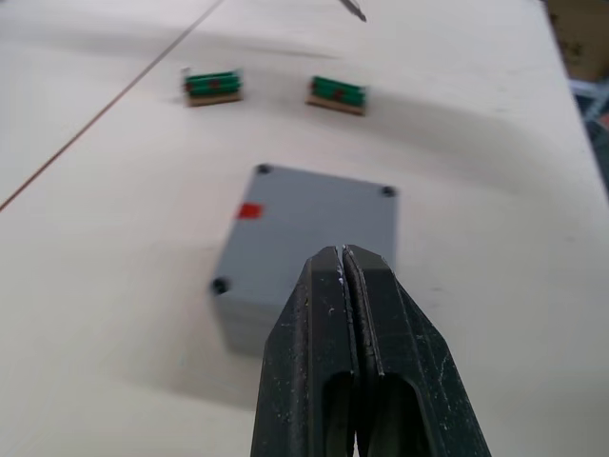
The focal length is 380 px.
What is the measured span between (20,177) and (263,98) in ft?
0.614

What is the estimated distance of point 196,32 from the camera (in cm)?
38.2

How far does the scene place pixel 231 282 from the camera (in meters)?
0.146

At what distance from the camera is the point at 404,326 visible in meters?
0.064

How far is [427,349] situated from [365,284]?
1.6cm

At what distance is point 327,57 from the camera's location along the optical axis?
1.211 ft

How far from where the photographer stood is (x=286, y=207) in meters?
0.172

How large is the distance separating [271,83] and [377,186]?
202 millimetres

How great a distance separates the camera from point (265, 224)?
6.50 inches

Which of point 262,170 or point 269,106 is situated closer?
point 262,170

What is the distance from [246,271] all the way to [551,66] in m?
0.435

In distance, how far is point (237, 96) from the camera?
0.313 meters

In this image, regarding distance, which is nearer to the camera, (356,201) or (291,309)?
(291,309)

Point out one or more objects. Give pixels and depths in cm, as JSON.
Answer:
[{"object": "lid", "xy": [314, 223], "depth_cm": 16.6}]

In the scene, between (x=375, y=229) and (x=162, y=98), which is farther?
(x=162, y=98)

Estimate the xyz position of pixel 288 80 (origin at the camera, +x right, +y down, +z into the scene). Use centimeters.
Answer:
(-1.4, -13.5, 33.9)

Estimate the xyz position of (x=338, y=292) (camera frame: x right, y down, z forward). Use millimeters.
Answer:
(7, 12, 72)

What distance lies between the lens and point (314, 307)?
6.8 cm
